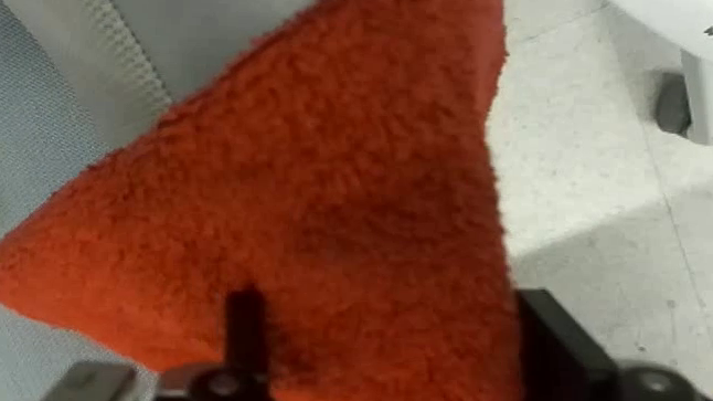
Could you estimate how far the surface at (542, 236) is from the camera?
The depth is 1.088 m.
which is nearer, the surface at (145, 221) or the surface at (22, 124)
The surface at (145, 221) is nearer.
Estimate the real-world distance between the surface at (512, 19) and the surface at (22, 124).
The distance is about 0.642 m.
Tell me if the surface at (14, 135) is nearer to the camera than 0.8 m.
Yep
